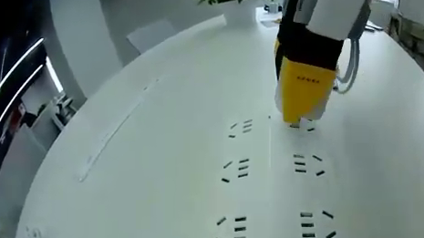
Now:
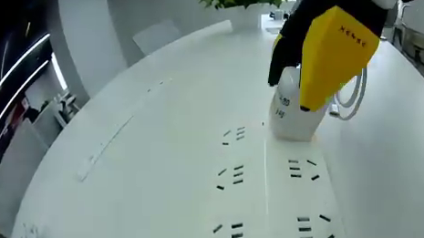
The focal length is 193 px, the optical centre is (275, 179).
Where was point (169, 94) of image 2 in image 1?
[160, 96]
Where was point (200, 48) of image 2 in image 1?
[193, 45]
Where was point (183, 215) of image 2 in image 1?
[166, 216]
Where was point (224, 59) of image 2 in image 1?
[214, 57]
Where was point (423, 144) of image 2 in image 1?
[409, 141]
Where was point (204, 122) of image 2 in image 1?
[188, 125]
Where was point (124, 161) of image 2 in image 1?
[118, 165]
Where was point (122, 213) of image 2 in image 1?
[116, 214]
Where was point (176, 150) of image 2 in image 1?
[162, 154]
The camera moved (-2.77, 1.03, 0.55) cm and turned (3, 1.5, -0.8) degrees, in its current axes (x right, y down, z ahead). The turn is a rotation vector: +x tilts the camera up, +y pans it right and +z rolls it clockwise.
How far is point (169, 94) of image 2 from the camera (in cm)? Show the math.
In image 1: (160, 96)
Lens distortion: too large to triangulate
Estimated depth ≈ 27.5 cm
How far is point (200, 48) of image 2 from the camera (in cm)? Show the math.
In image 1: (193, 45)
Lens distortion: too large to triangulate
Estimated depth ≈ 48.0 cm
